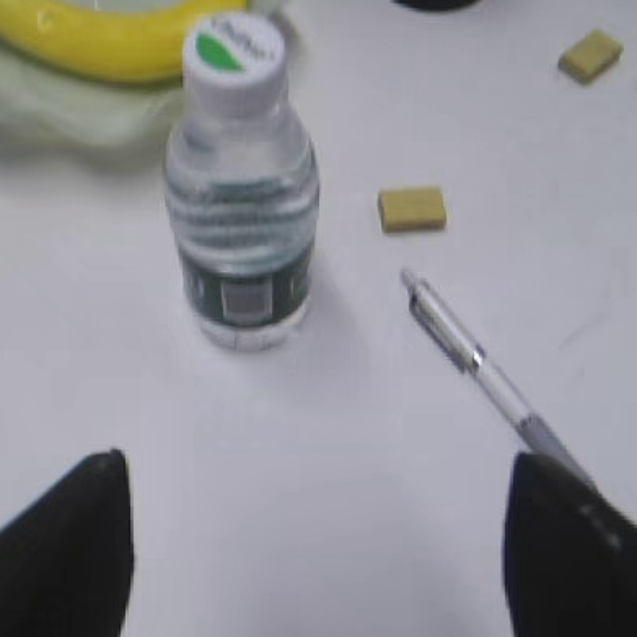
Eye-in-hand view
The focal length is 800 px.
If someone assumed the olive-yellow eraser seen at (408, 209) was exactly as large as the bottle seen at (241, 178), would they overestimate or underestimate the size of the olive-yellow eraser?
overestimate
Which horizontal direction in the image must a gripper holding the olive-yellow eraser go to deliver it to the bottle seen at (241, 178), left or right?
left
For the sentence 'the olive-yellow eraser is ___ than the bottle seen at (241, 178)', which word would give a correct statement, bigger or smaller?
smaller
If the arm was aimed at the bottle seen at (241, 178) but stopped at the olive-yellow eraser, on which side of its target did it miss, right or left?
right
